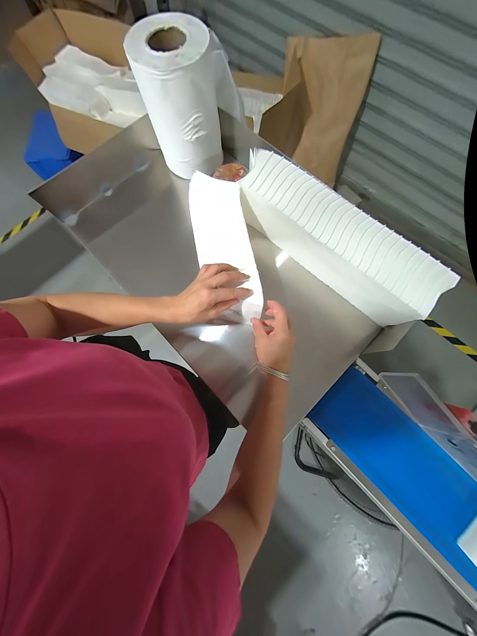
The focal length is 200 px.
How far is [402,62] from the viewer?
103.3cm

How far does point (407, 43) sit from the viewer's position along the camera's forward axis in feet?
3.27

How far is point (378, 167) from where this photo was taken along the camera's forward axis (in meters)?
1.41

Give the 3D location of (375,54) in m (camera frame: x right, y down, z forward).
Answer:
(0.685, -1.313, 1.010)

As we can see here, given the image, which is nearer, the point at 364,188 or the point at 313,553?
the point at 313,553

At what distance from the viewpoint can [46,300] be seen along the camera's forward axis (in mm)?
318

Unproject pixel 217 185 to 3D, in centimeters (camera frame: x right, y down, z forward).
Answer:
(-4.9, -30.2, 46.0)

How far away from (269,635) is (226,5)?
12.460ft

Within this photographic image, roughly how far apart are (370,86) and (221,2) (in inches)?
48.28

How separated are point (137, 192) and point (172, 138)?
22.0 centimetres

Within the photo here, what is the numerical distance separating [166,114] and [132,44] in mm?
105

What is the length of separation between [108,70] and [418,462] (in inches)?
93.94

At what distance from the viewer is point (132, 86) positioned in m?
1.22

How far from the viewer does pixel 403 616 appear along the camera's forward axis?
1.01 metres

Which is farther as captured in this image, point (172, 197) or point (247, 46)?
point (247, 46)

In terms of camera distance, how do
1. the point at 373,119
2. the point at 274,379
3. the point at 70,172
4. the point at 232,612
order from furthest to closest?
the point at 373,119
the point at 70,172
the point at 274,379
the point at 232,612

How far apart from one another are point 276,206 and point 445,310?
1.57 meters

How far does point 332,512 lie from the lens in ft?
3.68

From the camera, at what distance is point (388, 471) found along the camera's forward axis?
1.405 feet

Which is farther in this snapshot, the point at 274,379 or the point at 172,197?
the point at 172,197

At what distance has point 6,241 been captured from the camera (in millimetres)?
1606

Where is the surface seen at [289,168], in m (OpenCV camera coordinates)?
(0.114, -0.337, 0.458)

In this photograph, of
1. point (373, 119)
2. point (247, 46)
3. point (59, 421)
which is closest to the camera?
point (59, 421)
